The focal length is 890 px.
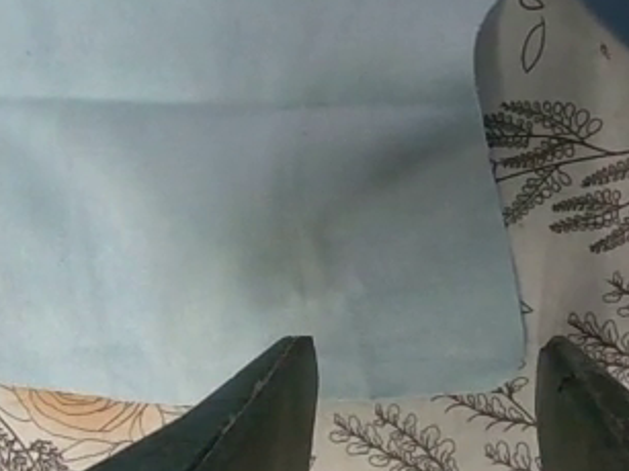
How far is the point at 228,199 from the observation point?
0.164 meters

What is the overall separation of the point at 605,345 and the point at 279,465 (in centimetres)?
6.2

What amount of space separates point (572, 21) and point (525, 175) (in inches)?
1.00

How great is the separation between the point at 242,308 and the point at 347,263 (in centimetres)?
2.4

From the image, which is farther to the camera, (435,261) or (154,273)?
(154,273)

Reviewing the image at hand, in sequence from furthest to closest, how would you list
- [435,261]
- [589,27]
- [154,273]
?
[154,273] > [435,261] > [589,27]

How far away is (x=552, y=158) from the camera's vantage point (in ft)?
0.457

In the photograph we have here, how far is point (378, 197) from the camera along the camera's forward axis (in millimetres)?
153

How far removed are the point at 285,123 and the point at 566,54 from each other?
5.0 cm

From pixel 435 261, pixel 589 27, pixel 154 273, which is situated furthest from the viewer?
pixel 154 273

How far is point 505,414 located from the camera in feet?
0.508

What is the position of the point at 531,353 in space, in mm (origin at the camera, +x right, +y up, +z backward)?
(38, -20, -150)

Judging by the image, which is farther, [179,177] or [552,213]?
[179,177]

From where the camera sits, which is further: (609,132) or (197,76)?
(197,76)

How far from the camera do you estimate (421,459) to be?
164 millimetres

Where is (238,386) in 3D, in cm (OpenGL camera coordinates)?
(-1.0, -2.0, -11.9)

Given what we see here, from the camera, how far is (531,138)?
0.140 meters

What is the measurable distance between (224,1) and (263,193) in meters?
0.034

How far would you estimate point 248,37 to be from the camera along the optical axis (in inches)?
6.07

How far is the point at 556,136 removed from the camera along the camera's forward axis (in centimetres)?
13.8

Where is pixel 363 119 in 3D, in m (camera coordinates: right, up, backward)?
(0.009, 0.019, -0.150)

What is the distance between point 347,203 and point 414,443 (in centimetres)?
4.7

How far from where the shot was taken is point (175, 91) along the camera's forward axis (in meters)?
0.162
